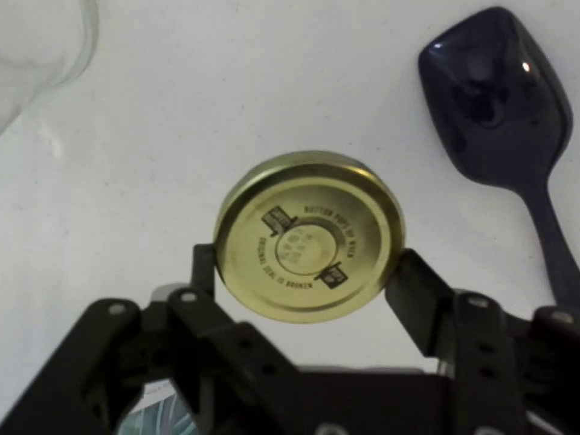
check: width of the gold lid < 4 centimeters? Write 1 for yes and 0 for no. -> 0
